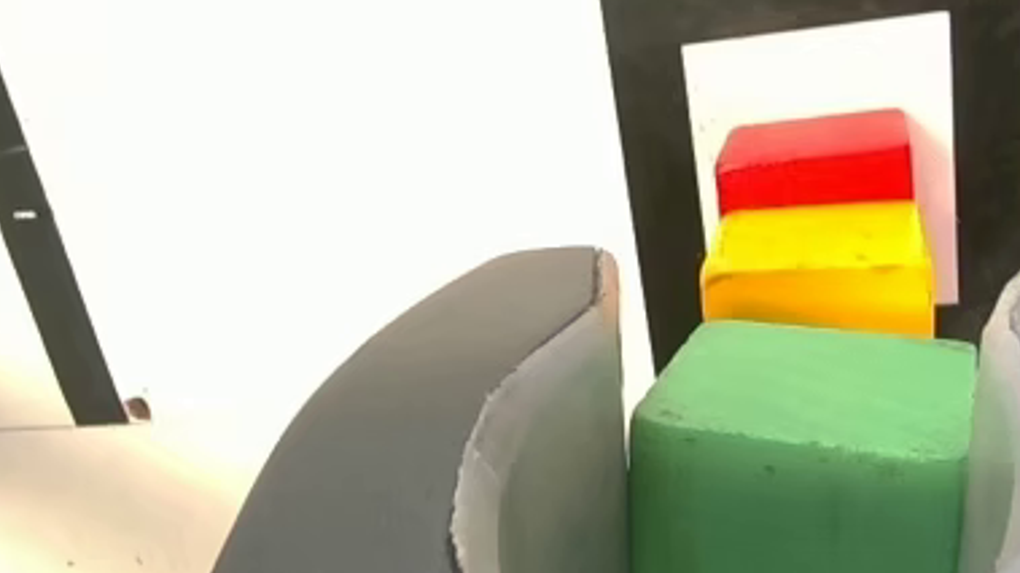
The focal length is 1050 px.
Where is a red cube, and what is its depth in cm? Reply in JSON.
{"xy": [814, 154], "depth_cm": 21.8}
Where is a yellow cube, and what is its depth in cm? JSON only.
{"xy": [819, 262], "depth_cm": 18.6}
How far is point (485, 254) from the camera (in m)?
0.280
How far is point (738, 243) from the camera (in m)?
0.201
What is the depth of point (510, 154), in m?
0.268
